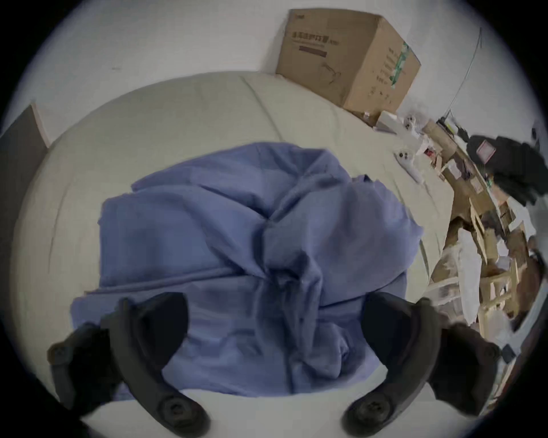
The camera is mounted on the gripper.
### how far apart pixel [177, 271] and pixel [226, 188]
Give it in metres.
0.094 metres.

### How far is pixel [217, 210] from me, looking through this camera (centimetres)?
14.5 centimetres.

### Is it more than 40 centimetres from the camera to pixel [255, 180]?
Nope.

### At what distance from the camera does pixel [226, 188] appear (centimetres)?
16.3 centimetres.

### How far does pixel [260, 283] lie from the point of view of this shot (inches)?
5.0 inches.

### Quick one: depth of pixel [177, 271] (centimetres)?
11.9 centimetres.

